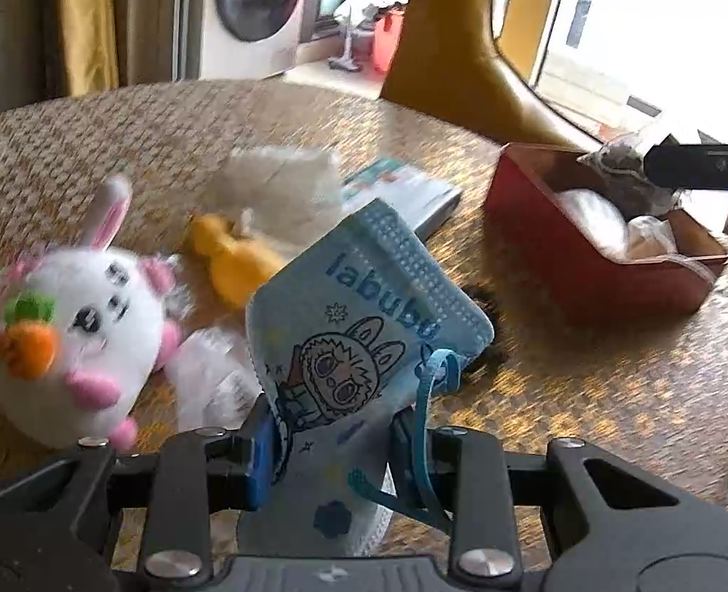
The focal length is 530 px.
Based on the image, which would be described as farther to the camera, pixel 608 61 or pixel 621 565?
pixel 608 61

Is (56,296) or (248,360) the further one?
(248,360)

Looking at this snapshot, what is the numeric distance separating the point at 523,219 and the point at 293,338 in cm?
34.8

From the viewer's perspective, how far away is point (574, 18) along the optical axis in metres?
2.160

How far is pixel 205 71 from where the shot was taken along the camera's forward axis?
1.733 m

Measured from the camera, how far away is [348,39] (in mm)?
2414

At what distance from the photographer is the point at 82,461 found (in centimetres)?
8.5

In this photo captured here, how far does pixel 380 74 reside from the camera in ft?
7.973

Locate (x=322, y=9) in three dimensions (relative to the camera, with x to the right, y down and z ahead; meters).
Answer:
(-0.182, -1.346, 2.259)

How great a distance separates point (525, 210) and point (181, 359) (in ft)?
1.001

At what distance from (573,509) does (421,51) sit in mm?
916

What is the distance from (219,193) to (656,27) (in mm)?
2465

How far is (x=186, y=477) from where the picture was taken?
3.20 inches

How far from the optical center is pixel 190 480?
80 millimetres

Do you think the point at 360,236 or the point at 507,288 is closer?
the point at 360,236

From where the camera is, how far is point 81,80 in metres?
1.367

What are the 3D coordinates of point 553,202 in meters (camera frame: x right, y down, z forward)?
(0.151, -0.073, 0.402)

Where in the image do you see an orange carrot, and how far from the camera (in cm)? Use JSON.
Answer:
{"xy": [29, 350], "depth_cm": 18.4}
